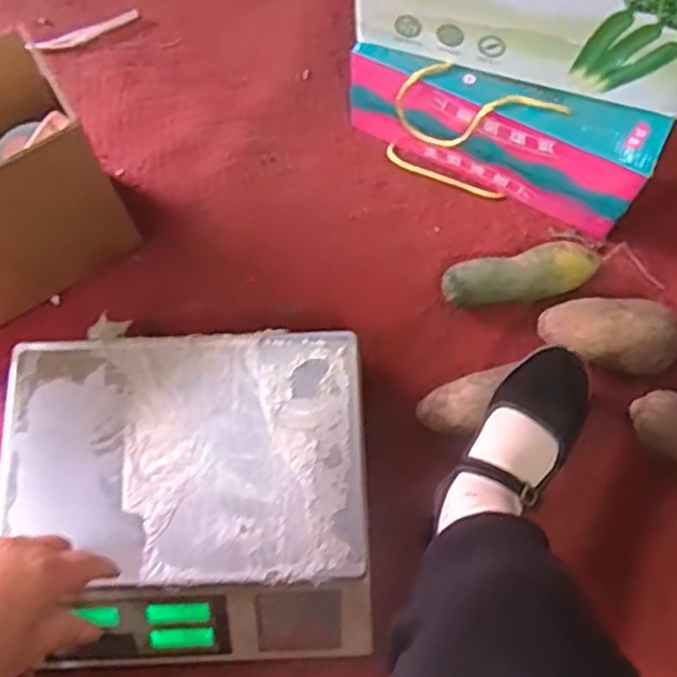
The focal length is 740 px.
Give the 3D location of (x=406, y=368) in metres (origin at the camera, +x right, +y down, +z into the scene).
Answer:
(0.077, 0.033, 0.828)

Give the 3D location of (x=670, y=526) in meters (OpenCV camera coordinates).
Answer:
(0.337, 0.191, 0.744)

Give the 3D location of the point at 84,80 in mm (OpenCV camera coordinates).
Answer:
(-330, -336, 964)

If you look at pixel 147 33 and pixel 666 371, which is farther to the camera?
pixel 147 33

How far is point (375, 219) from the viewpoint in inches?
34.28

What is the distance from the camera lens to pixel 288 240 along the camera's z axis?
33.65 inches

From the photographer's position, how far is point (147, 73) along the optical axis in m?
0.960

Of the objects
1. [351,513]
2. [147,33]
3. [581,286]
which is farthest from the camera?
[147,33]

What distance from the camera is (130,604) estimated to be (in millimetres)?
687

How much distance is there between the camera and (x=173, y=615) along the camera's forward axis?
0.683 meters

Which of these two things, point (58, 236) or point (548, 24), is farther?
point (58, 236)

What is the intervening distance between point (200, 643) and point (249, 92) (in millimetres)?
646

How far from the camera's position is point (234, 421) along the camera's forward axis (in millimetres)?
699

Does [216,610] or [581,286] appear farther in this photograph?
[581,286]

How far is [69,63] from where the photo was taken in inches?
38.13

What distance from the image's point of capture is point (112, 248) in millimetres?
855

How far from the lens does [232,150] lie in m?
0.908

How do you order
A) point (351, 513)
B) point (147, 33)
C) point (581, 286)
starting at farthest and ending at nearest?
point (147, 33) → point (581, 286) → point (351, 513)

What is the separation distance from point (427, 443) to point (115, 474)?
33.2 centimetres

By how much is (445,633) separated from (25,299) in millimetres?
643

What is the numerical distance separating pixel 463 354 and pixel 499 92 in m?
0.282

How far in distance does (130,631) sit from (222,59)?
69.5 centimetres

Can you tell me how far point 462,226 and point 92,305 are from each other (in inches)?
17.32
